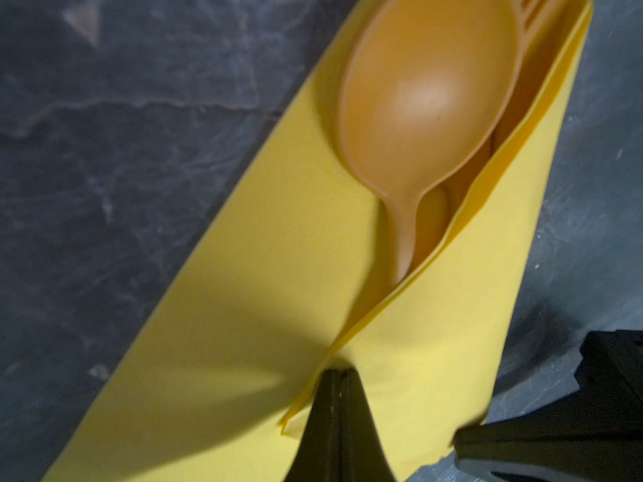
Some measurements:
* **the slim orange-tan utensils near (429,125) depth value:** 6 centimeters.
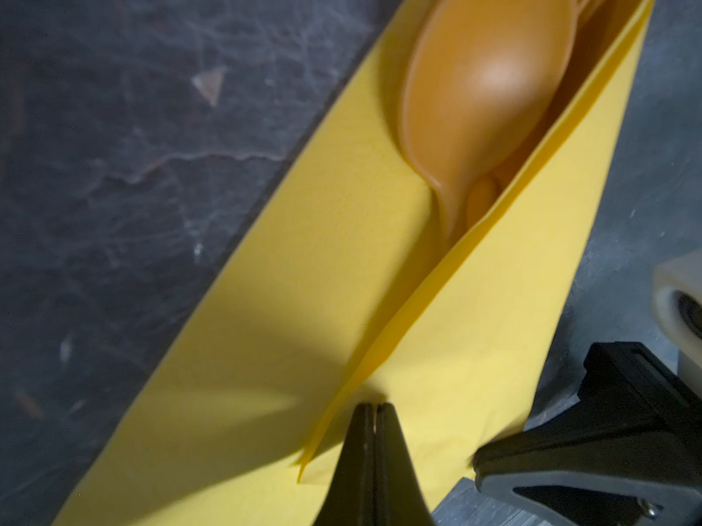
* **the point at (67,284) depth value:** 6 centimeters.
